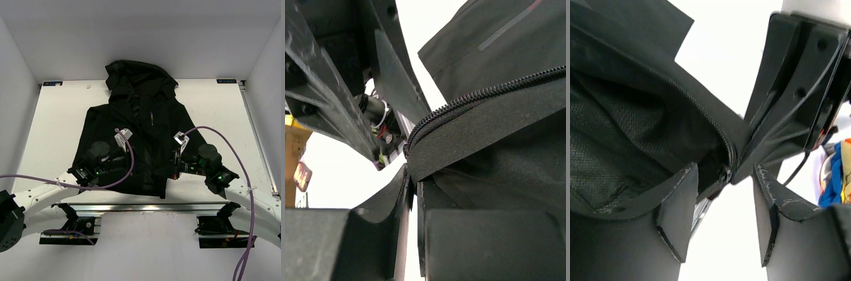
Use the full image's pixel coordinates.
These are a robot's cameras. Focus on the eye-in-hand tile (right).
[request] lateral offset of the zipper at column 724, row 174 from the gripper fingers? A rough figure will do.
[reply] 1 millimetre to the left.
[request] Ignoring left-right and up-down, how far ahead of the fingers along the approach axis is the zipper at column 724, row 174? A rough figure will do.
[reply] 5 millimetres.
